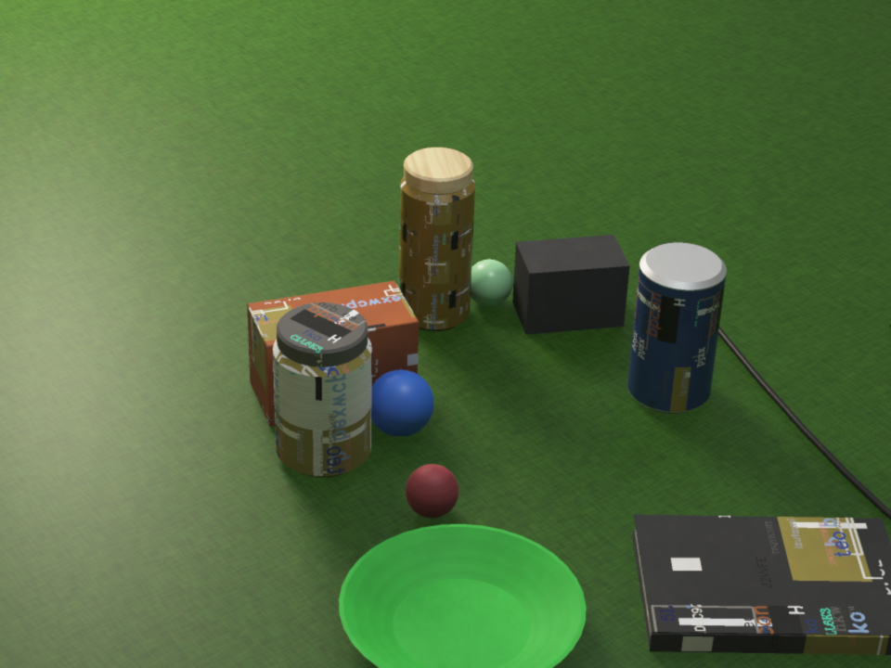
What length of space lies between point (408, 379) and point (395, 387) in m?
0.012

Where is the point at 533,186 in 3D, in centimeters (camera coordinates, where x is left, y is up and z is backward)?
(-8.3, 14.0, -174.5)

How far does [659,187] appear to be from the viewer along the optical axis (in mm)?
1749

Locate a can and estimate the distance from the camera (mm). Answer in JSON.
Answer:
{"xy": [676, 327], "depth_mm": 1396}

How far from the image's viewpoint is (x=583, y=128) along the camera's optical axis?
1846mm

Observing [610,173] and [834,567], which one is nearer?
[834,567]

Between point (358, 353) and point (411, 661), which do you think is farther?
point (358, 353)

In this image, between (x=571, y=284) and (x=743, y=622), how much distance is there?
0.384 metres

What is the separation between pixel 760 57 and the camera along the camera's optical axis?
1996 millimetres

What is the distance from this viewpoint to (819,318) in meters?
1.566

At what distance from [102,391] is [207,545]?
0.211 metres

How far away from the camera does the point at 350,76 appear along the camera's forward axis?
6.330 ft

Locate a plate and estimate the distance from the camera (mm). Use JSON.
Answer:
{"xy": [461, 601], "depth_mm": 1251}

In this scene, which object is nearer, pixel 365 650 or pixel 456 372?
pixel 365 650

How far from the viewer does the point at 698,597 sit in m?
1.242

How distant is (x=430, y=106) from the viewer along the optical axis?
6.160ft

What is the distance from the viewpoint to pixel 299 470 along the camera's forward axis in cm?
135.9

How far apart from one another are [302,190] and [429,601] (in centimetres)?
58.4

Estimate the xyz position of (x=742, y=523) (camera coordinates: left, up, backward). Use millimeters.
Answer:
(-211, -135, -1308)
